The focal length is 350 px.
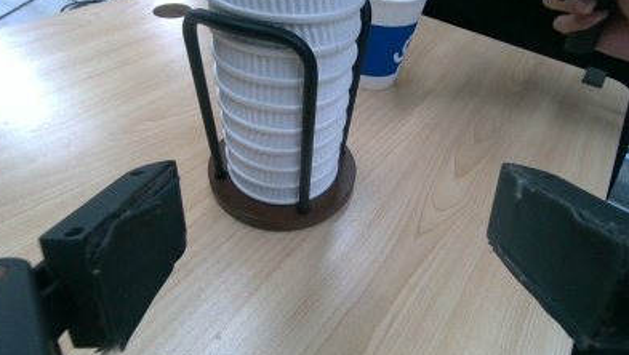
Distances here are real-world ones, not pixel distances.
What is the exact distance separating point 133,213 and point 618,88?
520 millimetres

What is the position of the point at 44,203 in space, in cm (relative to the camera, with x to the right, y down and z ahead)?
(-18.0, 1.8, 22.9)

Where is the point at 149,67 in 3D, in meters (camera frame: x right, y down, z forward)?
(-0.168, -0.111, 0.354)

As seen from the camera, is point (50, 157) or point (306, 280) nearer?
point (306, 280)

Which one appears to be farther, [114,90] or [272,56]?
[114,90]

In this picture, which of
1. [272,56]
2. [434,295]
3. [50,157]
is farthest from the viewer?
[50,157]

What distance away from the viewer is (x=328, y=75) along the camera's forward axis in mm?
171

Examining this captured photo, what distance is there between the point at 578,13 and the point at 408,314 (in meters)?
0.300

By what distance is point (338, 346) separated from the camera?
0.180m

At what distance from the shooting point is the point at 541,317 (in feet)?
0.653

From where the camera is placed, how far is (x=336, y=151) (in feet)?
0.747

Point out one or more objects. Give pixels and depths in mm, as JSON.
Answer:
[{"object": "holder", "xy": [304, 141], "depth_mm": 183}]

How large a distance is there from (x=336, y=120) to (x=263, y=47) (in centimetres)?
6.5

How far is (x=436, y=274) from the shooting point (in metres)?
0.214

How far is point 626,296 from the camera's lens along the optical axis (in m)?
0.061

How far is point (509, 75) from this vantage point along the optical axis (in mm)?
401

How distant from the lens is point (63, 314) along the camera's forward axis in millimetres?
64

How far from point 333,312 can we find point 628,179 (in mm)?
1442
